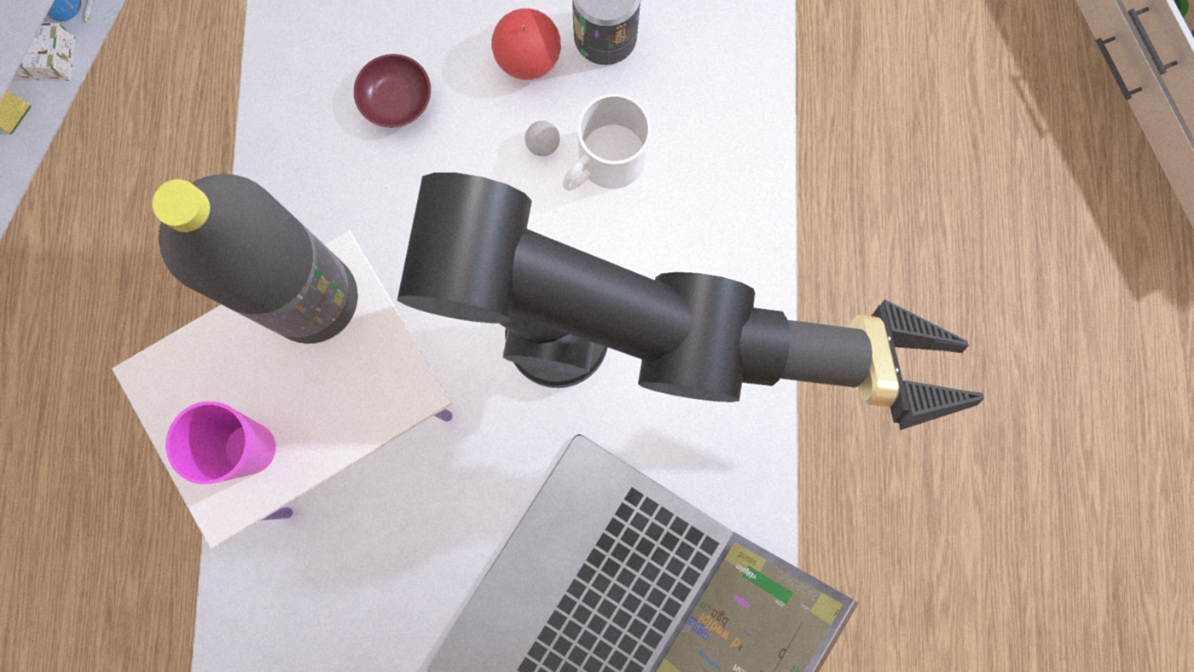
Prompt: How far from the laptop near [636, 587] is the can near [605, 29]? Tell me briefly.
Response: Close to 59.4 centimetres.

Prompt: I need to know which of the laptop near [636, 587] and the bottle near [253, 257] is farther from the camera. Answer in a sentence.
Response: The laptop is deeper.

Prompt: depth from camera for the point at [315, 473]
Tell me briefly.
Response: Approximately 92.9 centimetres.

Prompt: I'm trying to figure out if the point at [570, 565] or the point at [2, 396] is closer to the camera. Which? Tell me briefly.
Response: Going with the point at [570, 565].

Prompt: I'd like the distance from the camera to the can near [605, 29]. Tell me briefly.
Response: Looks like 109.6 centimetres.

